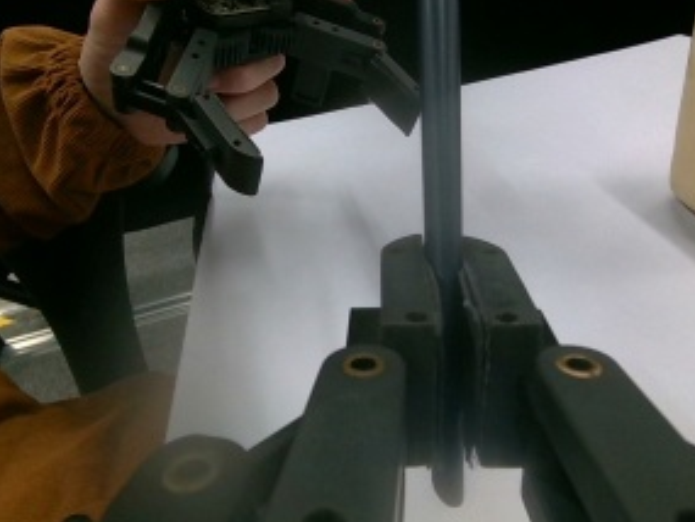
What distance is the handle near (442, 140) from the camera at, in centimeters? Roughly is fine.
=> 9
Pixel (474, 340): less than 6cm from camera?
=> No
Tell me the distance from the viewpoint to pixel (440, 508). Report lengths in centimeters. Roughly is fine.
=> 19
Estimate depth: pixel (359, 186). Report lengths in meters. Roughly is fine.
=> 0.40
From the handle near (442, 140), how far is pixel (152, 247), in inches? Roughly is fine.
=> 71
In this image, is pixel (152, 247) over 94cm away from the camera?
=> Yes
